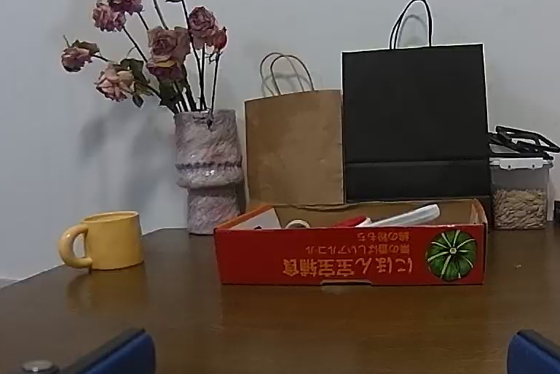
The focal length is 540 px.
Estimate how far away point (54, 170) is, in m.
1.253
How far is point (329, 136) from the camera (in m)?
1.007
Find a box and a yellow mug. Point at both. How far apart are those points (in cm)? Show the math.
Box: pixel (257, 250), depth ≈ 65.6 cm
Yellow mug: pixel (111, 233), depth ≈ 77.4 cm
Gap across the image ≈ 24.4 cm
Depth gap = 77.4 - 65.6 = 11.8 cm
Straight-line distance = √(gap across the image² + depth gap²) = √(24.4² + 11.8²) = 27.1 cm
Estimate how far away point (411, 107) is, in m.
0.931
